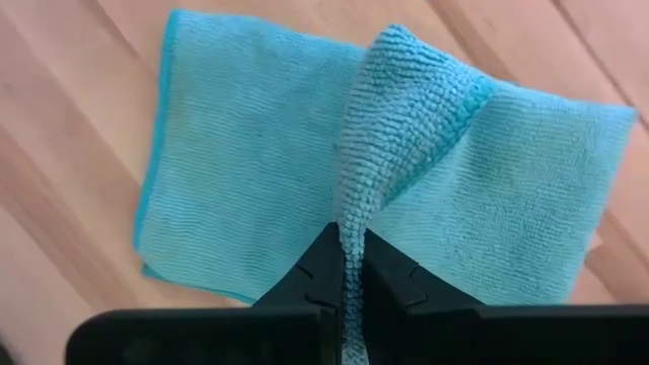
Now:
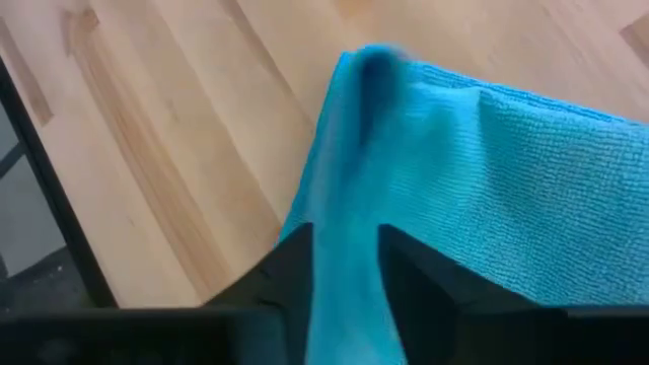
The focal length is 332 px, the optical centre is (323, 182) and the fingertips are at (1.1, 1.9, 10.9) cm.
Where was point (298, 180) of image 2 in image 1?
[150, 134]
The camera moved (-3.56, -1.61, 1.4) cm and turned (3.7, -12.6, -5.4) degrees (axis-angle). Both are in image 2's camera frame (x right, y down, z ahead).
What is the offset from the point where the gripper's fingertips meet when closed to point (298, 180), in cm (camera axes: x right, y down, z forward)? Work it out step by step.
In image 1: (150, 134)
Lens distortion: small
Without the rotation = (150, 134) rotated by (-3.7, 12.6, 5.4) degrees = (239, 147)
Shift in x = 239 − 298 = -59 px
Pixels from centre = 239 − 323 = -84 px
Depth = (focal length × move right − pixels from centre × move ahead) ÷ shift = (332 × (-3.56) − (-84) × 1.4) ÷ (-59) = (-1181.92 − (-117.6)) ÷ (-59) = -1064.32 ÷ (-59) = 18.0 cm
Right of the camera = (x − centre x) × depth ÷ focal length = (298 − 323) × 18.0 ÷ 332 = -1.4 cm
Down from the camera = (y − centre y) × depth ÷ focal length = (180 − 182) × 18.0 ÷ 332 = -0.1 cm
Offset = (right, down, depth) − fingertips = (-1.4, -0.1, 18.0) − (1.1, 1.9, 10.9) = (-2.5, -2.0, 7.1) cm
Between the fingers? no
